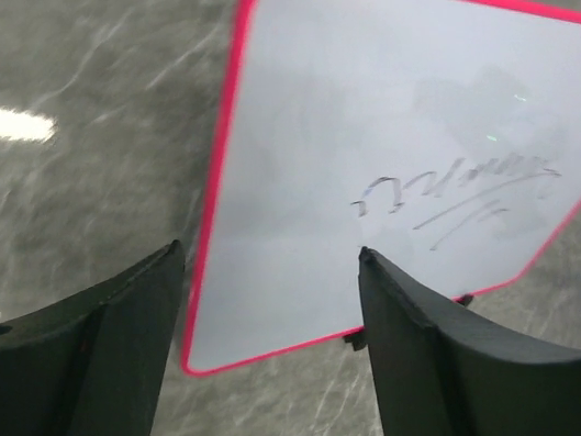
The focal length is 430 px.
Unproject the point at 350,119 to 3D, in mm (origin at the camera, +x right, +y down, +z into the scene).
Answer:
(32, -53, 227)

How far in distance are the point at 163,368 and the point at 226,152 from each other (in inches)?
4.36

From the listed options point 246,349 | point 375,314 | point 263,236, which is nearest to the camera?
point 375,314

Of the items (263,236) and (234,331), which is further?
(234,331)

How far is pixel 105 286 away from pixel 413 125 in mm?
203

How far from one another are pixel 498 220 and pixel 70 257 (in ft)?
1.174

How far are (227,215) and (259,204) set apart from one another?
1.9cm

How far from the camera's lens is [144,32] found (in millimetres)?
312

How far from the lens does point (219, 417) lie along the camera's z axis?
37.5 cm

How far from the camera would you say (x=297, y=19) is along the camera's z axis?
176 millimetres

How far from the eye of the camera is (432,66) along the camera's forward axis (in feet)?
0.746

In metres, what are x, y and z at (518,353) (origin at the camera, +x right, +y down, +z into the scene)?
(0.033, 0.019, 0.062)

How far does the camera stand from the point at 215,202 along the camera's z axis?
226 mm

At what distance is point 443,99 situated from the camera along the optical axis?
249 mm

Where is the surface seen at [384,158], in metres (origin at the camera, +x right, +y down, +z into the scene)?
(0.058, -0.036, 0.262)

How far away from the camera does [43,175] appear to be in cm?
28.7

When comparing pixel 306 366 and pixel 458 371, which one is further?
pixel 306 366

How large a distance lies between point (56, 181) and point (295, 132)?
18.0 cm

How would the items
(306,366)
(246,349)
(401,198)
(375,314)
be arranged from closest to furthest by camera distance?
1. (375,314)
2. (401,198)
3. (246,349)
4. (306,366)

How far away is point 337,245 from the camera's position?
0.303 meters

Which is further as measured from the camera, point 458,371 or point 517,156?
point 517,156

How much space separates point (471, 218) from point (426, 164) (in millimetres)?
110

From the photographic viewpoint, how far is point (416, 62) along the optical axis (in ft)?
0.725
